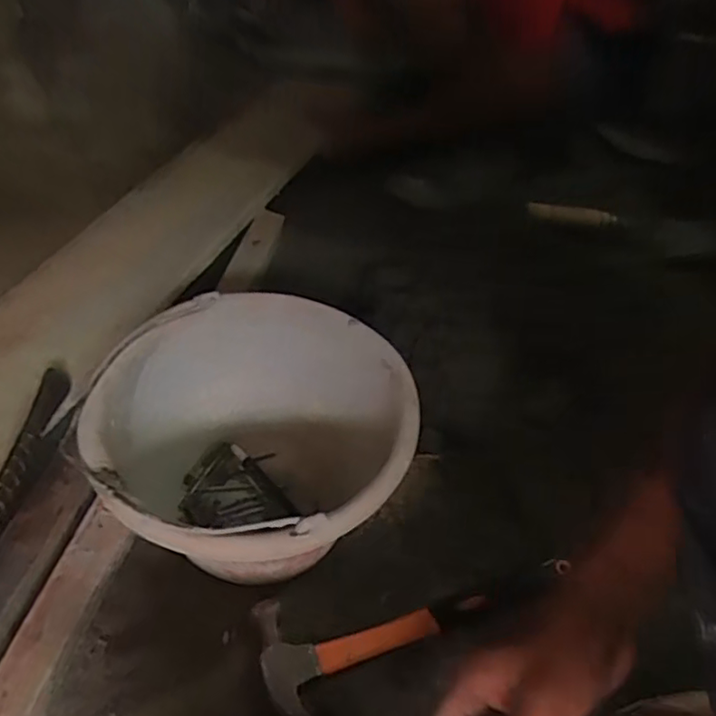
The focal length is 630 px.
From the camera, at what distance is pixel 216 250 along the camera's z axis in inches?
31.04

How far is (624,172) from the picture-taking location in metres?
1.114

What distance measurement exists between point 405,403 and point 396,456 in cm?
5.3

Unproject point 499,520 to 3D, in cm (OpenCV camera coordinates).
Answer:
(14.1, 16.2, 62.5)

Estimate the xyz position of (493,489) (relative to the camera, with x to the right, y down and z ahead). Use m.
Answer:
(0.138, 0.134, 0.636)

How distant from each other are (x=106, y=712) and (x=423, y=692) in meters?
0.247

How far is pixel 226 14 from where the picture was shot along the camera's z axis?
3.395 ft

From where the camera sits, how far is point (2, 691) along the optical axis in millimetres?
435

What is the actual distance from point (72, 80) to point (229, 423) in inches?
26.74

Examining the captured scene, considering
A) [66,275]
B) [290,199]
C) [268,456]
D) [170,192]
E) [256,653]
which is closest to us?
[256,653]

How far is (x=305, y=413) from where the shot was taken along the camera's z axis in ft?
2.056

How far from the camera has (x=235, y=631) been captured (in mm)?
518

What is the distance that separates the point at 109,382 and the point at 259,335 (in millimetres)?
143

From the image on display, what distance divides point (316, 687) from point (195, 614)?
11.7 cm

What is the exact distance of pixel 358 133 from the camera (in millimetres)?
938

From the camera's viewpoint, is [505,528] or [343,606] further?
[505,528]

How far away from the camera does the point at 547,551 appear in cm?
60.5

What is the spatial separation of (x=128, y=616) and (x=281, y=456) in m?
0.202

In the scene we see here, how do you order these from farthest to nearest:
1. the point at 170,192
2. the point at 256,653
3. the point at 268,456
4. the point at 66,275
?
the point at 170,192, the point at 66,275, the point at 268,456, the point at 256,653

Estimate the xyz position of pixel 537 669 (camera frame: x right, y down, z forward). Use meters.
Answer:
(0.098, 0.169, 0.340)

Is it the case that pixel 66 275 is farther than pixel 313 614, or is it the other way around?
pixel 66 275

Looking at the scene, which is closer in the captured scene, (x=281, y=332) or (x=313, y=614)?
(x=313, y=614)

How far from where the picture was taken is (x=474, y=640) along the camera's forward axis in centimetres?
52.3
